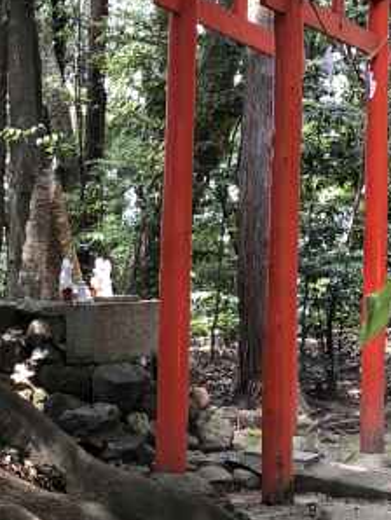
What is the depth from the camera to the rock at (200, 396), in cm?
814.8
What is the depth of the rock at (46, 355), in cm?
733.2
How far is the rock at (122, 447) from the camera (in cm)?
692.6
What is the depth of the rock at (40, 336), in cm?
734.8
